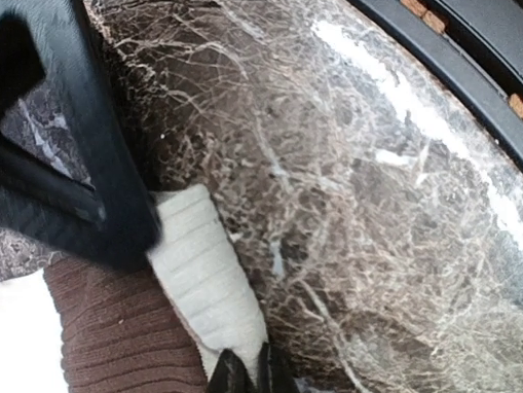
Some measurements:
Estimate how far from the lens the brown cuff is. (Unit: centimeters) 10.8
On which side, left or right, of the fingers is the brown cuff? left
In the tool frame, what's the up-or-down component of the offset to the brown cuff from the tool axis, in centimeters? 2.0 down
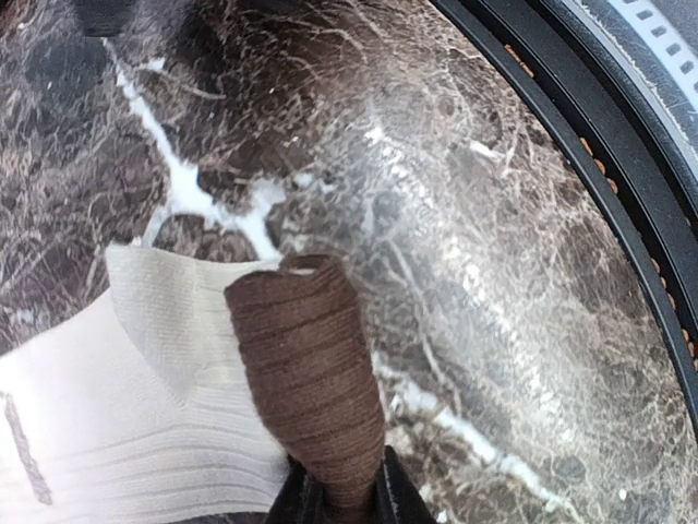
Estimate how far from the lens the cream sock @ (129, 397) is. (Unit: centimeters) 9.6
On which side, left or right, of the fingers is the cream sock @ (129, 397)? left
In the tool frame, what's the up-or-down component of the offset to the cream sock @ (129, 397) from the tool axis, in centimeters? 1.1 up
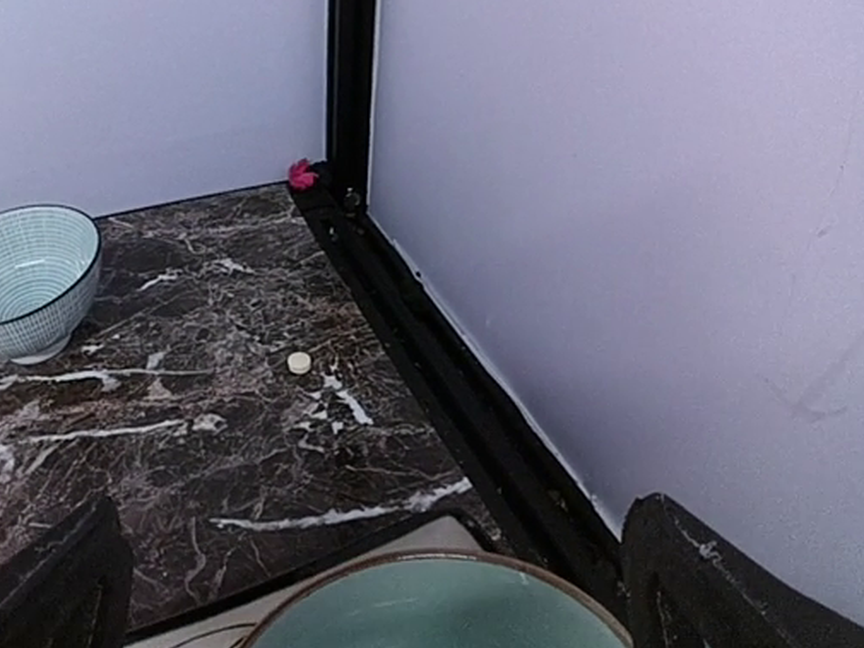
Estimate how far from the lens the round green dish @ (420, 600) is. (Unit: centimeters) 15.2
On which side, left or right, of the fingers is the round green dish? right
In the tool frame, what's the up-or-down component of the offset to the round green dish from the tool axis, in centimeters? 7.5 down
